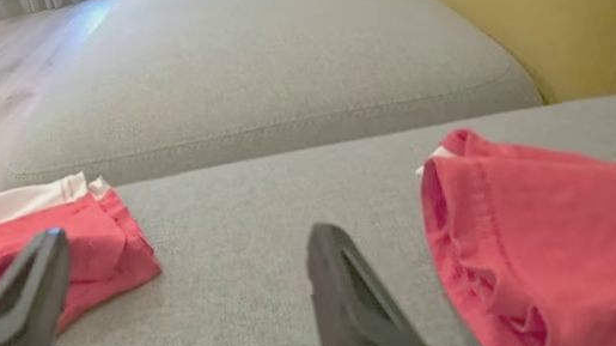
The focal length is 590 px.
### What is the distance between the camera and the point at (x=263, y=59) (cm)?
63.8cm

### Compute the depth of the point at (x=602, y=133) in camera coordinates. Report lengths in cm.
38.7cm

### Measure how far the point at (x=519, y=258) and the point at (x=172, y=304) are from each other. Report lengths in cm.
14.3cm

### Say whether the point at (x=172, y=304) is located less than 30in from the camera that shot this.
yes

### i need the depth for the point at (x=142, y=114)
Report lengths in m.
0.585m

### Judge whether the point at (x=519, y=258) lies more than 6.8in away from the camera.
yes

